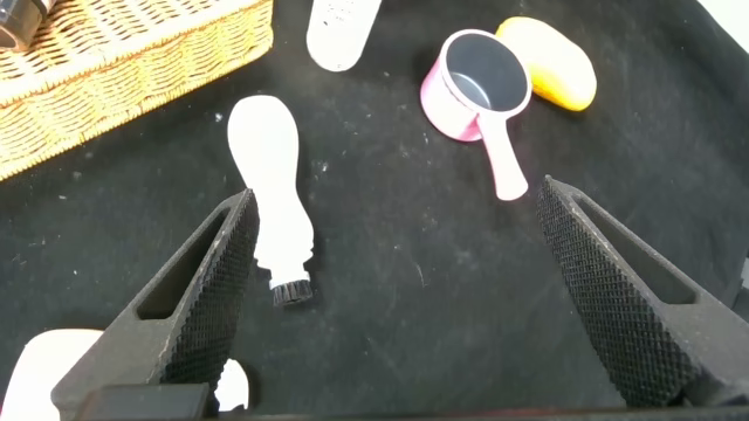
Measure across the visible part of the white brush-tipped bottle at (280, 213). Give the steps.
Real span ≈ 14.7 cm
Edges: (253, 96), (301, 300)
Apparent span = √((301 − 253)² + (300 − 96)²) = 210 px
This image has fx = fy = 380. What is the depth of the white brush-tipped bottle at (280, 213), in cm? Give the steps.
Depth = focal length × real span ÷ apparent span = 380 × 14.7 ÷ 210 = 26.6 cm
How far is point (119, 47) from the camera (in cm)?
22.4
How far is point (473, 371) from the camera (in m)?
0.282
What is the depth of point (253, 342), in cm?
24.9
